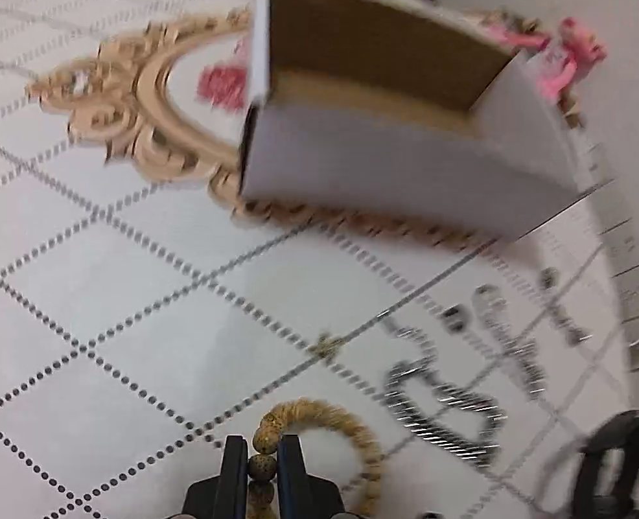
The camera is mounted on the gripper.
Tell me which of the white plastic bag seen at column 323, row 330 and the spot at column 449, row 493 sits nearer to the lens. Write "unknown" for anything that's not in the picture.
unknown

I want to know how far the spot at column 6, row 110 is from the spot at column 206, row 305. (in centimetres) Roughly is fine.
approx. 19 cm

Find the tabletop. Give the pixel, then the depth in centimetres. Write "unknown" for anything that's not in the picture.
column 30, row 318, 14 cm

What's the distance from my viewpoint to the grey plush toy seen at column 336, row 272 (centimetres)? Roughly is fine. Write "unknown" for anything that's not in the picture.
unknown

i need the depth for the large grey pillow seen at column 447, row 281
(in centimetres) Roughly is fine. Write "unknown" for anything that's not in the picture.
unknown

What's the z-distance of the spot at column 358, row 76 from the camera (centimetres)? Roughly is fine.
approx. 25 cm

